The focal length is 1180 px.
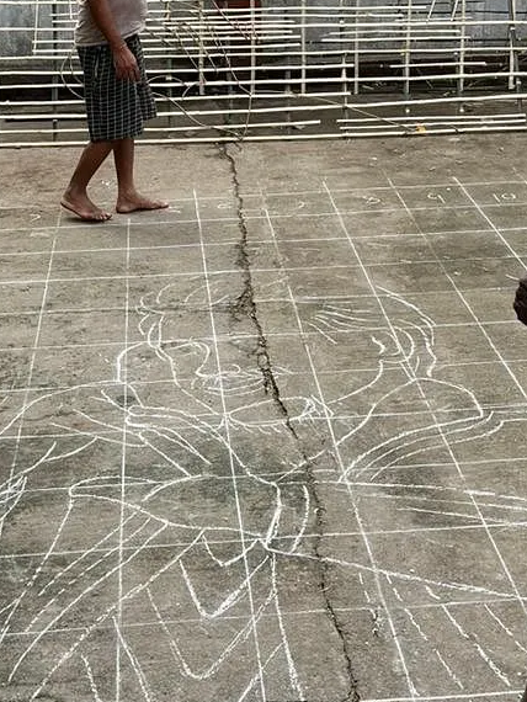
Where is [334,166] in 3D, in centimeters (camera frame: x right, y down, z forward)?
(34, -88, 567)

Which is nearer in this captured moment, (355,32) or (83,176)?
(83,176)

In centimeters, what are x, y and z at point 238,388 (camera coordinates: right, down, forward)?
(-8, 11, 358)

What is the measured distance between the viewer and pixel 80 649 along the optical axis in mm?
2483

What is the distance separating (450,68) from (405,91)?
2.10 ft

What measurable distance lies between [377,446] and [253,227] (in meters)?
1.86

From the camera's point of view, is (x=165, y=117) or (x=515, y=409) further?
(x=165, y=117)

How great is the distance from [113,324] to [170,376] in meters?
0.46

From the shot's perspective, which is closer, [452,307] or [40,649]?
[40,649]

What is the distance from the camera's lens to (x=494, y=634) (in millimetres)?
2520

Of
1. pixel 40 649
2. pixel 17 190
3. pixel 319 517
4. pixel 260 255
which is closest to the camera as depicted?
pixel 40 649

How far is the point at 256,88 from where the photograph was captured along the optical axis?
6.92 m

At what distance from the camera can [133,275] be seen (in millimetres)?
4427

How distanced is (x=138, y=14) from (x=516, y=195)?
1.81 m

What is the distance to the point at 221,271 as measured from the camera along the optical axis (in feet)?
14.6

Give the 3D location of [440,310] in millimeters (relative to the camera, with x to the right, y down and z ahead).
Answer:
(609, -137, 4092)

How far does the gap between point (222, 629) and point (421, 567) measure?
0.52 meters

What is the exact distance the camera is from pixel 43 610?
2.61 m

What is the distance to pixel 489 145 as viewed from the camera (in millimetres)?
5982

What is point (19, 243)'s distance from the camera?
481 cm

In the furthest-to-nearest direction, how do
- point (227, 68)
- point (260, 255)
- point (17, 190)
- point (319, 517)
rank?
point (227, 68) → point (17, 190) → point (260, 255) → point (319, 517)

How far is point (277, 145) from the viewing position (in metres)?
6.01

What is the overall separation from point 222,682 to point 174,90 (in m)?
4.92
